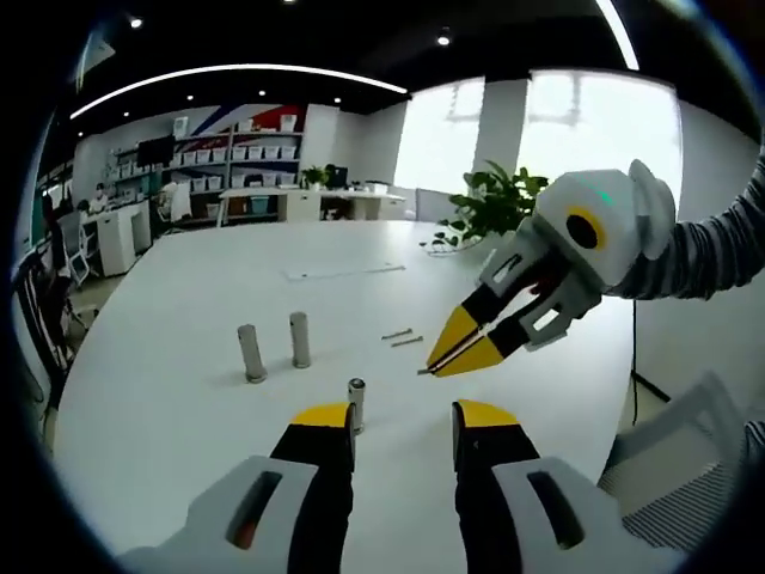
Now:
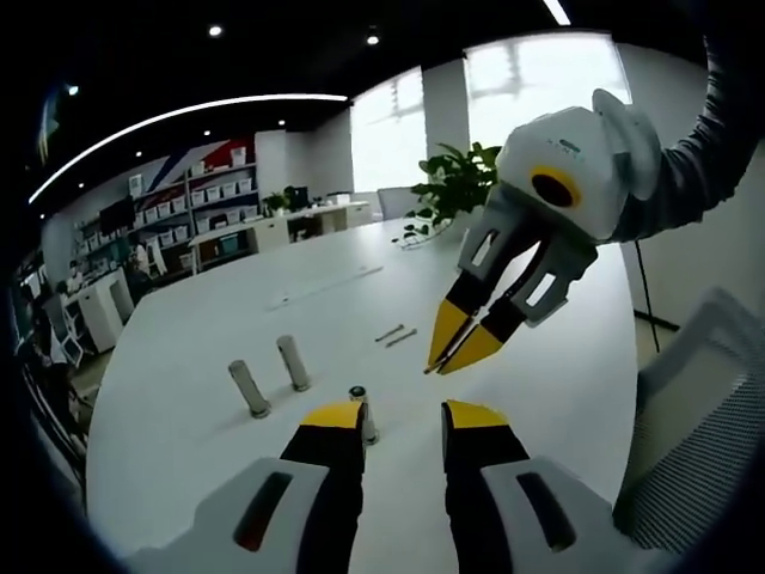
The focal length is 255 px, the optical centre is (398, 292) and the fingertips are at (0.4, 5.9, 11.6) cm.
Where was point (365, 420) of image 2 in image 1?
[353, 416]
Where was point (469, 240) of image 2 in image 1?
[493, 259]
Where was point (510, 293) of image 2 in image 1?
[520, 314]
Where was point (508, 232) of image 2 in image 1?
[530, 260]
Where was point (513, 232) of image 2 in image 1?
[535, 261]
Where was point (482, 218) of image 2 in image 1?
[510, 242]
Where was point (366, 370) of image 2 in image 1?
[368, 363]
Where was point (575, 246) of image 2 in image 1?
[584, 287]
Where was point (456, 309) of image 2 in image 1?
[468, 316]
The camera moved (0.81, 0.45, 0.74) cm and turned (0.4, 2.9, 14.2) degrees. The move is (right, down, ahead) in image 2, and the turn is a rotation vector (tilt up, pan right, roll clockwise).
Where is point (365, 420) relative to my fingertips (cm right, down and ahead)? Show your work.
In image 1: (353, 416)
Lens distortion: small
With the camera's turn undone = (353, 416) rotated by (-0.4, -2.9, -14.2) degrees = (372, 428)
Parallax in y = 428 - 420 = 8 px, too small to triangulate
Depth: about 20.3 cm
Right of the camera: about -2.9 cm
Down from the camera: about 11.2 cm
From the fingertips = (right, down, depth) - fingertips = (-2.9, 11.2, 20.3) - (0.4, 5.9, 11.6) = (-3.3, 5.3, 8.7) cm
Between the fingers? no
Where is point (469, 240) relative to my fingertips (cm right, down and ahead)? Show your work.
In image 1: (493, 259)
Lens distortion: too large to triangulate
Depth: about 16.1 cm
Right of the camera: about 4.7 cm
Down from the camera: about -3.4 cm
From the fingertips = (right, down, depth) - fingertips = (4.7, -3.4, 16.1) - (0.4, 5.9, 11.6) = (4.3, -9.3, 4.5) cm
Between the fingers? no
